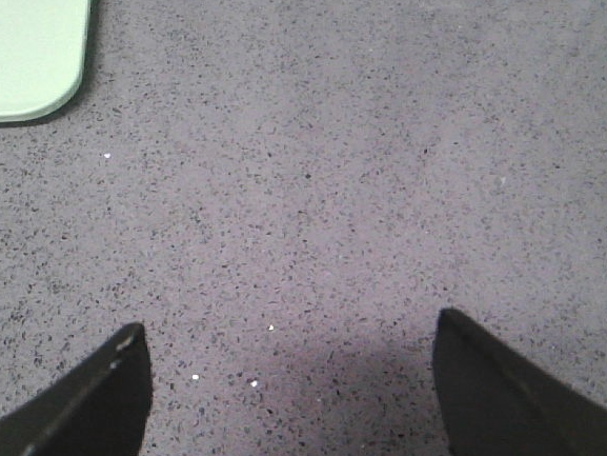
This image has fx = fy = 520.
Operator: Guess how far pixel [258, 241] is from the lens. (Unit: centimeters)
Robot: 27.8 cm
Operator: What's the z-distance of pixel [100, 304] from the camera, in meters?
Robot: 0.258 m
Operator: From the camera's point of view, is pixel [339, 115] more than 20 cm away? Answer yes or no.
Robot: yes
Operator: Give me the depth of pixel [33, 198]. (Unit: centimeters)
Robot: 28.3 cm
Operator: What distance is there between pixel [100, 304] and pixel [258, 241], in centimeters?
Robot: 8.5 cm
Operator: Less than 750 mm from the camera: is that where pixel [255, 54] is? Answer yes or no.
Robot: yes
